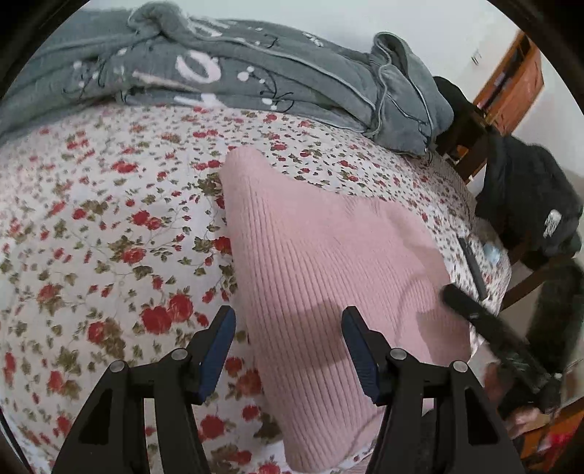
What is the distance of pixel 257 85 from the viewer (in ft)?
1.169

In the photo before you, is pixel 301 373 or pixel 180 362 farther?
pixel 301 373

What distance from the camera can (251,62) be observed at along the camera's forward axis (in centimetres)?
31.9

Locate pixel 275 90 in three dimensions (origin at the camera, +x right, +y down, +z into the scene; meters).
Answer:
(-0.028, -0.342, 0.380)

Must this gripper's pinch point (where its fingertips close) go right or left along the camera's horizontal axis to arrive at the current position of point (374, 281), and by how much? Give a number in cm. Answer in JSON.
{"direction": "right", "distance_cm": 6.4}

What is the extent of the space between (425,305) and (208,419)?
19.0 centimetres

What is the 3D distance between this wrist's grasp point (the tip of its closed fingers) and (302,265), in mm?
30

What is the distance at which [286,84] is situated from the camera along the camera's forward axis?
0.376 m

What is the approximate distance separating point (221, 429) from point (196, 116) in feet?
1.455

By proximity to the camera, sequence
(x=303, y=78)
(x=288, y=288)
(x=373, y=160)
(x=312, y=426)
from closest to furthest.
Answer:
(x=312, y=426), (x=288, y=288), (x=303, y=78), (x=373, y=160)

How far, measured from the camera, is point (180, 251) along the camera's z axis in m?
0.178

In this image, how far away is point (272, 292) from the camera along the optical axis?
0.127 meters

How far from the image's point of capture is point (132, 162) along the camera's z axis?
21.9cm

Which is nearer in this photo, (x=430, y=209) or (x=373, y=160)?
(x=430, y=209)

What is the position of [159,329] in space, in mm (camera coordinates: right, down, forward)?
(-92, 54, 135)

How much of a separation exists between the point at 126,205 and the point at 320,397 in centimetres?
23.5

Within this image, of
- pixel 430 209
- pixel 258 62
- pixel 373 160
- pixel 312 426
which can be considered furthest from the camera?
pixel 373 160

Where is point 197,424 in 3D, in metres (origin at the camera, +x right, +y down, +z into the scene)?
(-0.063, 0.118, 0.112)

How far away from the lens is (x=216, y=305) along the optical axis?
0.529 feet

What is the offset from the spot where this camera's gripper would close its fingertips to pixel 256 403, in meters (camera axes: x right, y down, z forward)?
(-0.023, 0.074, 0.004)

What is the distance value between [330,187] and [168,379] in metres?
0.301

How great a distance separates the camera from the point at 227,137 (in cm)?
31.4

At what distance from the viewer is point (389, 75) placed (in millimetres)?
420

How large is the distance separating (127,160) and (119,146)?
0.048 meters

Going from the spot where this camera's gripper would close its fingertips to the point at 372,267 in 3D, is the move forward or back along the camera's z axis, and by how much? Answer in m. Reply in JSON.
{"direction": "forward", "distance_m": 0.035}

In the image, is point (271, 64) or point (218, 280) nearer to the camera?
point (218, 280)

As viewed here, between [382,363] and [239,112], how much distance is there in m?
0.456
